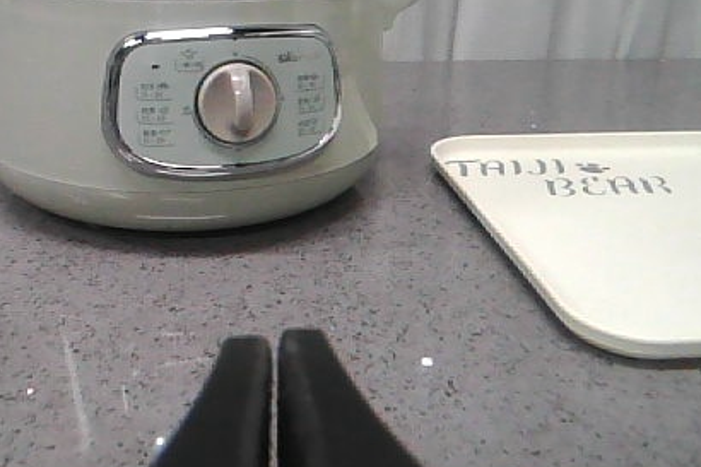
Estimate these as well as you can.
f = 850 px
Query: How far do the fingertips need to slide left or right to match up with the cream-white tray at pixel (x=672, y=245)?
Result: right by 21.9 cm
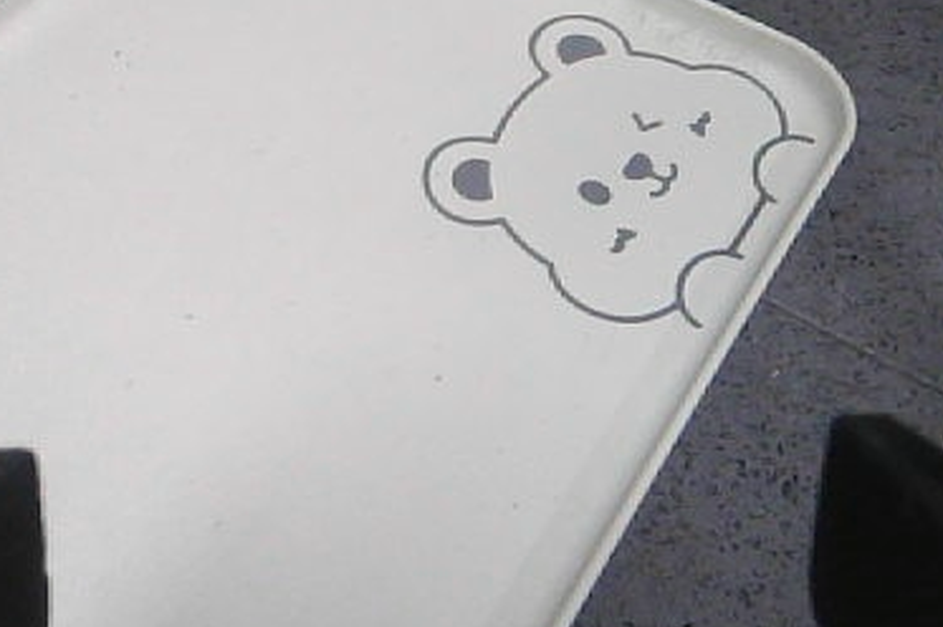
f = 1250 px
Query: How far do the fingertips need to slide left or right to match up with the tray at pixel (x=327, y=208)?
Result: left by 2.6 cm
